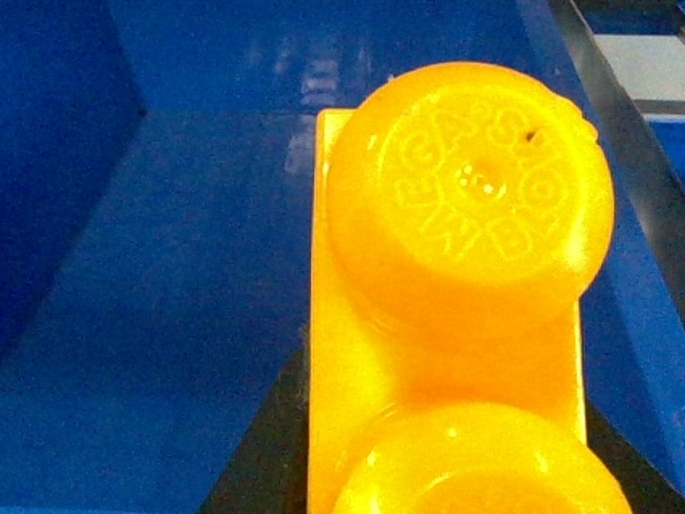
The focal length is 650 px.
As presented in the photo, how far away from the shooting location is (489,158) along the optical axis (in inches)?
2.41

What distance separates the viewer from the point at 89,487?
35.6 cm

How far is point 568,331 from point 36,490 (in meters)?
0.359

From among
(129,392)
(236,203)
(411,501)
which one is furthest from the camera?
(236,203)

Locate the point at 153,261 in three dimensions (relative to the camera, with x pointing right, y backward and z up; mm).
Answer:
(-135, -479, -4)

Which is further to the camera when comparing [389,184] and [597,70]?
[597,70]

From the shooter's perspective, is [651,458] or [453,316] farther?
[651,458]

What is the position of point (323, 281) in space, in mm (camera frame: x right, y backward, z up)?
(-2, -73, -3)

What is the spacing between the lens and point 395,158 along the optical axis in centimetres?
6.1

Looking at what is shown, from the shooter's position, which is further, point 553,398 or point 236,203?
point 236,203

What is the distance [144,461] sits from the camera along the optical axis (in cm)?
36.5

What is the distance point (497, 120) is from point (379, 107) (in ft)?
0.038

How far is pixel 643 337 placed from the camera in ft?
0.645

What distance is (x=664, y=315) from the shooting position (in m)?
0.203

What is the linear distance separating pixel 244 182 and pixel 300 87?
4.47 inches

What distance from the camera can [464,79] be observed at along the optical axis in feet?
0.208

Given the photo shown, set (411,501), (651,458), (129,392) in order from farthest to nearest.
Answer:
(129,392), (651,458), (411,501)

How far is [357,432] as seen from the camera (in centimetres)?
7.0

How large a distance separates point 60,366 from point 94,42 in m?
0.273

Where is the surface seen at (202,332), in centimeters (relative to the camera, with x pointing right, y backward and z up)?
(-9.0, -42.9, -4.9)

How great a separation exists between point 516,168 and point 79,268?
462 millimetres

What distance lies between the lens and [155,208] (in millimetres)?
521
